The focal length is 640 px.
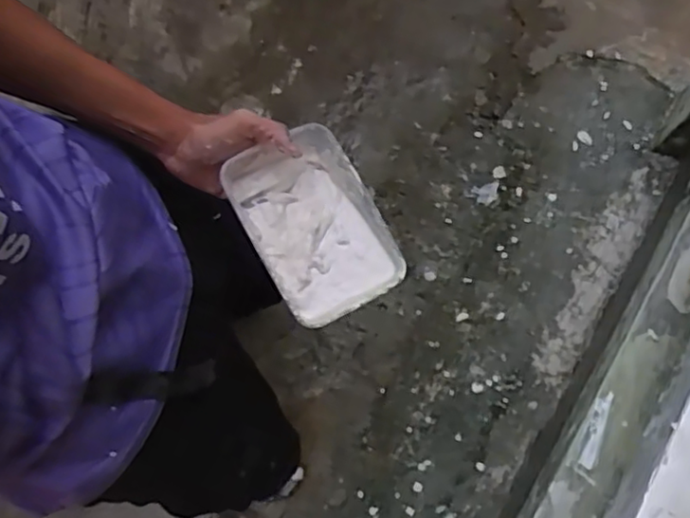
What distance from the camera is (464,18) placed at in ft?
5.650

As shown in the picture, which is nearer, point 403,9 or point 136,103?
point 136,103

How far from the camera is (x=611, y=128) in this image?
158.1 cm

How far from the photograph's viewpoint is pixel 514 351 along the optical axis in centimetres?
141.7

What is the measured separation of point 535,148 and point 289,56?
0.664 metres

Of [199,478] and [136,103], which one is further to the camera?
[199,478]

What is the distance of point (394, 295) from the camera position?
1.489 meters

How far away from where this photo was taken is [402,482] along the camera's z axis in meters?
1.365

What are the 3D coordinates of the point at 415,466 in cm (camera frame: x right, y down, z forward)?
(15.1, 44.3, 137.4)

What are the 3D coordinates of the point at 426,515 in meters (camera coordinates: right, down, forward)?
(0.169, 0.534, 1.338)

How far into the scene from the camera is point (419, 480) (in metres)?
1.364

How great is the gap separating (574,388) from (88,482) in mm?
1112

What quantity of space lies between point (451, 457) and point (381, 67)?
95.6 centimetres

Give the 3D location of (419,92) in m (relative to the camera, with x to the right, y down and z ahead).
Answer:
(0.188, -0.421, 1.627)

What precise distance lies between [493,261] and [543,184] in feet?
0.755

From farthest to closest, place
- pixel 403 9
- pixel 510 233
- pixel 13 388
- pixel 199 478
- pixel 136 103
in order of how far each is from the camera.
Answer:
pixel 403 9, pixel 510 233, pixel 199 478, pixel 136 103, pixel 13 388

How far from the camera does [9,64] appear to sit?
0.515m

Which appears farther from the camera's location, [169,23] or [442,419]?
[169,23]

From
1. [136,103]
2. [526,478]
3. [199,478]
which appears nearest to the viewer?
[136,103]

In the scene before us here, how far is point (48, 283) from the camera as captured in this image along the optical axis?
43.5 cm

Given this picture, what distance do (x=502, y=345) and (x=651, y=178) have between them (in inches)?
21.36

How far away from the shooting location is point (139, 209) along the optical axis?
562 millimetres

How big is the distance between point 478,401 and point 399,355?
0.199m
